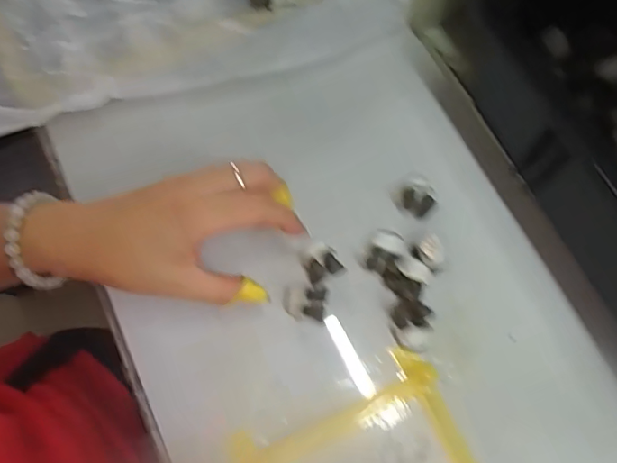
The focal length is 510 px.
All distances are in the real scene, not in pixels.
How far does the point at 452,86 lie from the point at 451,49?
3.2 cm

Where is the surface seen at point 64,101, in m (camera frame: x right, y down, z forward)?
(-0.174, -0.093, 0.363)

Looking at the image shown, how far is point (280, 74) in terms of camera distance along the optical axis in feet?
1.350

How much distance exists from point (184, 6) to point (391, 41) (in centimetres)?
17.0

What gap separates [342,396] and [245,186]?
0.153 meters

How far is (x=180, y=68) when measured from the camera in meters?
0.391

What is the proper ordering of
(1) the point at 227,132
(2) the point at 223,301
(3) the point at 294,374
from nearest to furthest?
(2) the point at 223,301
(3) the point at 294,374
(1) the point at 227,132

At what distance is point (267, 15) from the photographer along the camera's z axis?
0.405 metres

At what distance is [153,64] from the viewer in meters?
0.393

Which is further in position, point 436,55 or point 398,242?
point 436,55

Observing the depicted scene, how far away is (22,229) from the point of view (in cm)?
28.7

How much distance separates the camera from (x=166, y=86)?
1.267 feet

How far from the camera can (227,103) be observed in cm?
41.5

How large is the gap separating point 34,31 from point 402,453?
408mm

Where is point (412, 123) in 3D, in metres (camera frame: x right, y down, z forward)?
(0.093, -0.097, 0.457)

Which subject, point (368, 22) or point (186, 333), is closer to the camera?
point (186, 333)

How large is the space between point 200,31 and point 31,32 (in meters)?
0.130

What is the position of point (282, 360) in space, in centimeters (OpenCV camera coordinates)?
(-1.8, 8.8, 34.7)

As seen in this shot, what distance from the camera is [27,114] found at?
0.356 m

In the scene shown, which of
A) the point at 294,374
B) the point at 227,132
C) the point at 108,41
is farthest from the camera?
the point at 227,132

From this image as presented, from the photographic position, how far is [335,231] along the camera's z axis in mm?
503

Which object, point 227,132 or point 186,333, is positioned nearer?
point 186,333

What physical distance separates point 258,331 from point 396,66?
249 mm
